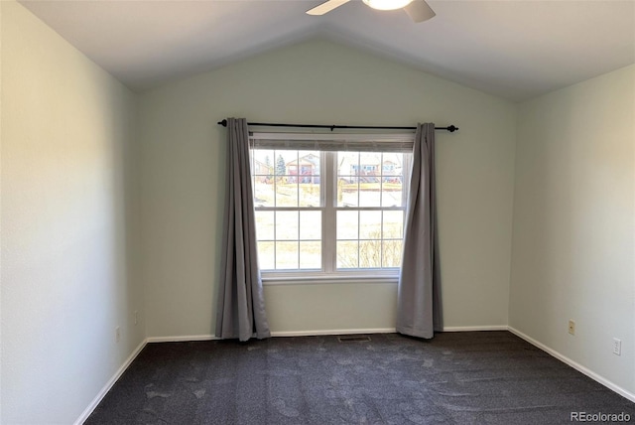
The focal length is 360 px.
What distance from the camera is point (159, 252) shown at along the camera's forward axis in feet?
10.9

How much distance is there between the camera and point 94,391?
2.34 metres

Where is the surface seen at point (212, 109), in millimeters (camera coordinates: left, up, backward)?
(966, 948, -3297)

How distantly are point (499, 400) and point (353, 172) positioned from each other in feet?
7.26

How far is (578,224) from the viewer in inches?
112

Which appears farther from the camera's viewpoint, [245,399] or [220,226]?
[220,226]

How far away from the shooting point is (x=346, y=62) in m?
3.42

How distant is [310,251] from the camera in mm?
3590

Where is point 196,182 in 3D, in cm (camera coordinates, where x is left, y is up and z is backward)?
(112, 28, -331)

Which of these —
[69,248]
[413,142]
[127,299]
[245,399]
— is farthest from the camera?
[413,142]

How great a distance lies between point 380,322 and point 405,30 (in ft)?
8.70

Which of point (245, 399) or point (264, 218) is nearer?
point (245, 399)

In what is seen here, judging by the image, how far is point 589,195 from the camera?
2746mm

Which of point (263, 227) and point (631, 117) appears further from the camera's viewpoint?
point (263, 227)

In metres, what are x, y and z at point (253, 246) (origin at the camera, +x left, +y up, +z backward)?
(0.58, -0.31, -3.26)

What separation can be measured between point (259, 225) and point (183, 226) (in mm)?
707

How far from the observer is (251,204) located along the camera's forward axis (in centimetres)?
324

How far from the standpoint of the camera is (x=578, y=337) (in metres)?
2.85

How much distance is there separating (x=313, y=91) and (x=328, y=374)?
249cm

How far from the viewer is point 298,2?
95.4 inches

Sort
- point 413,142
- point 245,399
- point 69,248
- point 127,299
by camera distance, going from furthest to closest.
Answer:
point 413,142, point 127,299, point 245,399, point 69,248

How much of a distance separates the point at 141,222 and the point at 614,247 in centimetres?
380

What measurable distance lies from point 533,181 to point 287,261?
2460mm
